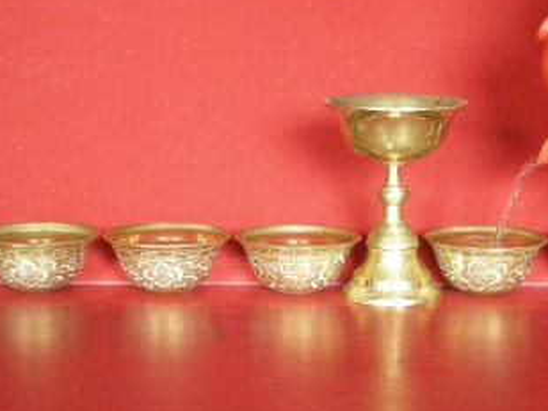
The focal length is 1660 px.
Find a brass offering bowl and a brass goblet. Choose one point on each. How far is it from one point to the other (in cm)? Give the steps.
Brass offering bowl: pixel (298, 255), depth: about 109.1 cm
Brass goblet: pixel (394, 150), depth: about 107.5 cm
Difference in the image plane: about 9.3 cm
Depth difference = 109.1 - 107.5 = 1.6 cm
Straight-line distance = sqrt(difference in the image plane^2 + depth difference^2) = sqrt(9.3^2 + 1.6^2) = 9.4 cm
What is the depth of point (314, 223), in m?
1.168
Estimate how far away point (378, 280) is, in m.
1.103
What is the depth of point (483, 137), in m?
1.155
